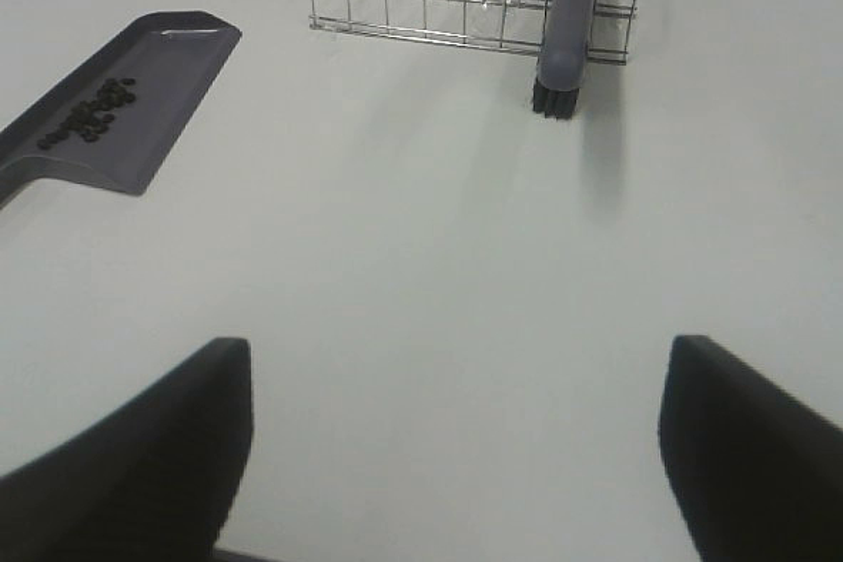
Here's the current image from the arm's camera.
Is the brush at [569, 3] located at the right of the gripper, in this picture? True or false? True
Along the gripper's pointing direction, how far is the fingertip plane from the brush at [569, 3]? 41.4 cm
